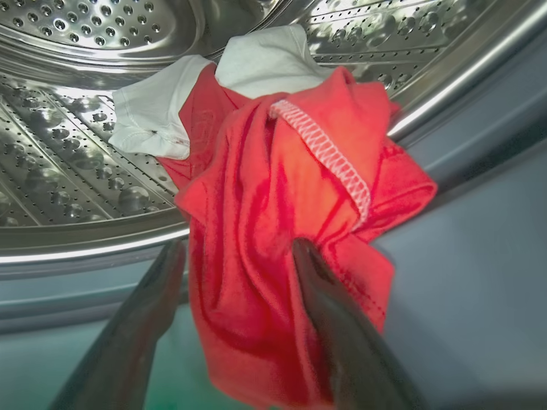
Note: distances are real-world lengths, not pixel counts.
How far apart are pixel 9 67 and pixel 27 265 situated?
27.0 centimetres

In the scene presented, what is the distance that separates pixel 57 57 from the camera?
262 mm

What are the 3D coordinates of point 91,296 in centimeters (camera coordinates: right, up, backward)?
(-7.3, -3.7, -10.2)

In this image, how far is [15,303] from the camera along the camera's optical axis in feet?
0.306

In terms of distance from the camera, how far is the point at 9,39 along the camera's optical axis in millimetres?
241

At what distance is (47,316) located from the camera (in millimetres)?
95

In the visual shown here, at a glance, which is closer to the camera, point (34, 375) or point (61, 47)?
point (34, 375)

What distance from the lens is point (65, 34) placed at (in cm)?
25.8

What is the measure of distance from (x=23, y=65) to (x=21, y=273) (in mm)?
270

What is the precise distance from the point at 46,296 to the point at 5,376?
0.029m

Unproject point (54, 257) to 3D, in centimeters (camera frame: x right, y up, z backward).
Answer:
(-9.0, -2.1, -10.5)

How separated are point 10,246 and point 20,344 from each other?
0.041 metres

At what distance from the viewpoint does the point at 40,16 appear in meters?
0.243

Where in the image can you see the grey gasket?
[509, 227]

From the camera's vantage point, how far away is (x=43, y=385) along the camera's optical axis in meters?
0.082

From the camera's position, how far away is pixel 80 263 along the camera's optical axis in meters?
0.107
